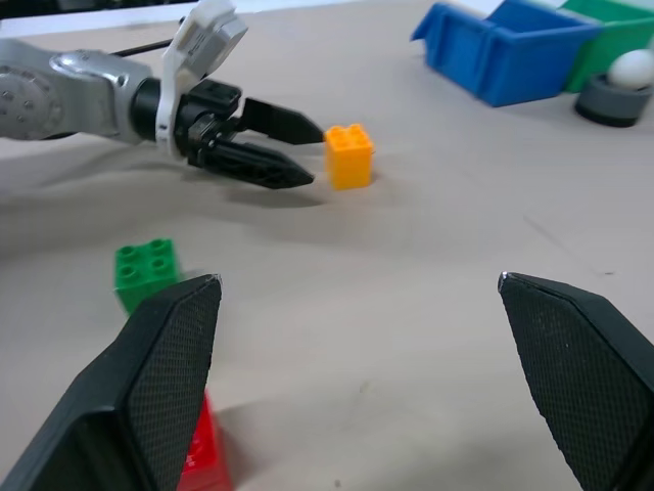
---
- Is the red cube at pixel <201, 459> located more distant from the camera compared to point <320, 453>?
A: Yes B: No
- B
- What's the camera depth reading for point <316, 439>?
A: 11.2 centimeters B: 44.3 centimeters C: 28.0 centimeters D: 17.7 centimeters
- D
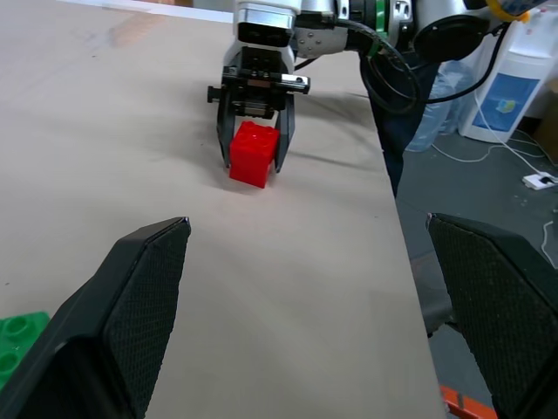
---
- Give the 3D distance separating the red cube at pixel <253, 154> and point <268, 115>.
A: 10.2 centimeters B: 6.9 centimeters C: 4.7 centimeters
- B
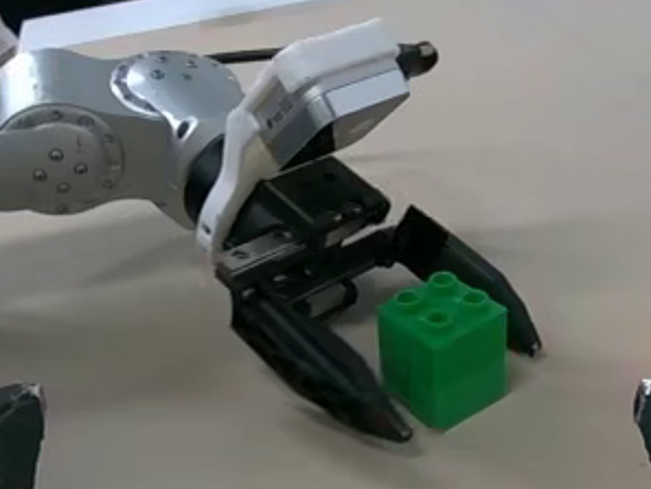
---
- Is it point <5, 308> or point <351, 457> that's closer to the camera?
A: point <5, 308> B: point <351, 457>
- B
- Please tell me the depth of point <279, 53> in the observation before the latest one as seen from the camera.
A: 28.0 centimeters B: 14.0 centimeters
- A
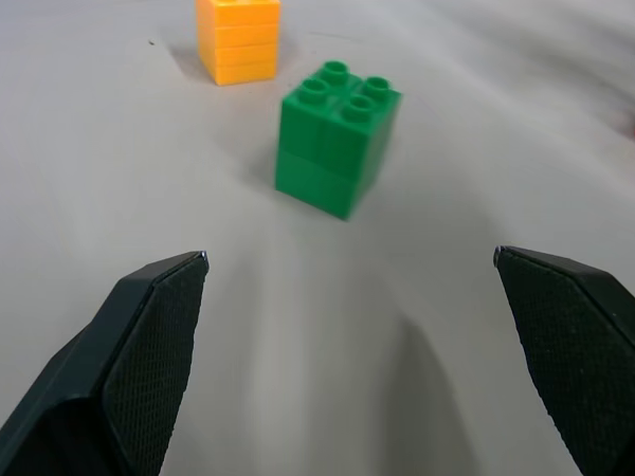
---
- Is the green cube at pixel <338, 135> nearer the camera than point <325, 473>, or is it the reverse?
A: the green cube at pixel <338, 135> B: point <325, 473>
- B
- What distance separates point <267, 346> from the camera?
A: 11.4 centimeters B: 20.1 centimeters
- A
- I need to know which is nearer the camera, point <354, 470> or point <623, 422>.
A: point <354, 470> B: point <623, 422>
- B
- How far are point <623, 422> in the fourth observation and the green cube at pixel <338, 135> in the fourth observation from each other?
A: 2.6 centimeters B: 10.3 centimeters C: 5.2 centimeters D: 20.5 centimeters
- B
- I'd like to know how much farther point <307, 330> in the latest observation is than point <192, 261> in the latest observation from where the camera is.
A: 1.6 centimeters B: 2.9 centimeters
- B
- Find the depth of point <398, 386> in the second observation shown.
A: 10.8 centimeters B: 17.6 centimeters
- B
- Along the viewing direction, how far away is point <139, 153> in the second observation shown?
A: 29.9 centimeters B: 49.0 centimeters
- A
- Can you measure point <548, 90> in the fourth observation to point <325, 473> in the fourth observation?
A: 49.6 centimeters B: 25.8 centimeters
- B
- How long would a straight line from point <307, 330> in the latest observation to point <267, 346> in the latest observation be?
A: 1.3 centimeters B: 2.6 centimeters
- A
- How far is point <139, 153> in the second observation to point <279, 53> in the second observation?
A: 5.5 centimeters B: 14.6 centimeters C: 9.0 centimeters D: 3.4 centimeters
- B
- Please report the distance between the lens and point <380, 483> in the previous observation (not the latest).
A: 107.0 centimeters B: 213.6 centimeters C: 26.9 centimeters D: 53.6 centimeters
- C
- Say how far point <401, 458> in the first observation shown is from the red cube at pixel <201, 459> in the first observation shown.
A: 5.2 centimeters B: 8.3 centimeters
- B
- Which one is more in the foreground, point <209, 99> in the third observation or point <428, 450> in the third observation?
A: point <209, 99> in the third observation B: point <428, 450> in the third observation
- B
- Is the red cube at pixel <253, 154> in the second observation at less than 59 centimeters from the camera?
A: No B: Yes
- B
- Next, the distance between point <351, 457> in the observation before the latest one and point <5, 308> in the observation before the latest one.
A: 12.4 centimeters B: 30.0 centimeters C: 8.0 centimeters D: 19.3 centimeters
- D
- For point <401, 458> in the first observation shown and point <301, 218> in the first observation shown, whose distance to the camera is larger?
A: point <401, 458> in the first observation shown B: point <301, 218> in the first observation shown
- B
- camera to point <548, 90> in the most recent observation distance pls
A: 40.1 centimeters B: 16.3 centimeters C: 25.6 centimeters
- C
